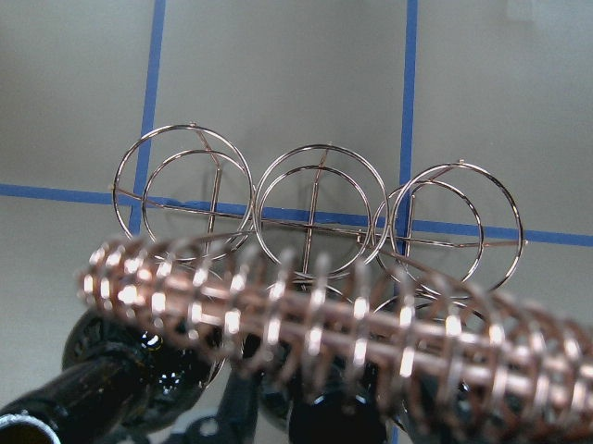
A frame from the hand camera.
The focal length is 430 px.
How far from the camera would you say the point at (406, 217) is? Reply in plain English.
It's 38.3 centimeters away.
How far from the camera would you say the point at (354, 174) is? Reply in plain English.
It's 38.7 centimeters away.
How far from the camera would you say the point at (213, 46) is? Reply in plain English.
It's 39.5 centimeters away.
